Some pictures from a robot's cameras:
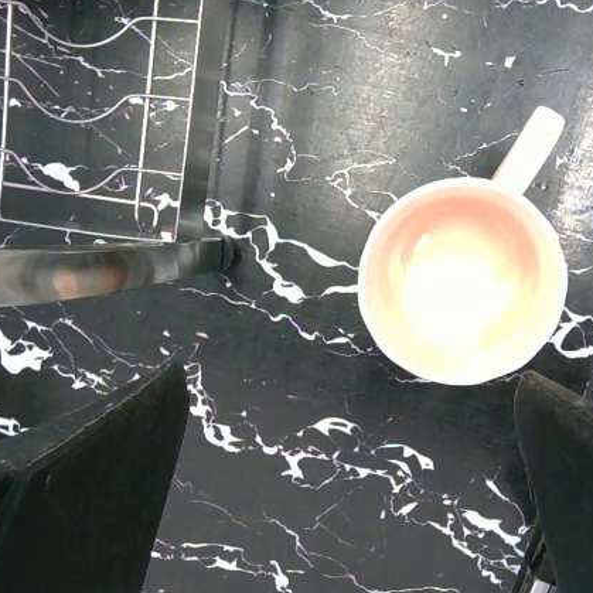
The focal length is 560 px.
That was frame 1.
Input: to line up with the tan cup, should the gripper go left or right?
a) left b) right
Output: b) right
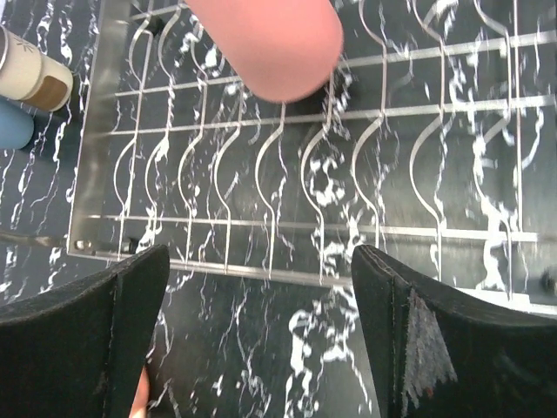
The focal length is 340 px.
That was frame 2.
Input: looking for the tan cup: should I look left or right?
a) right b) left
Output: b) left
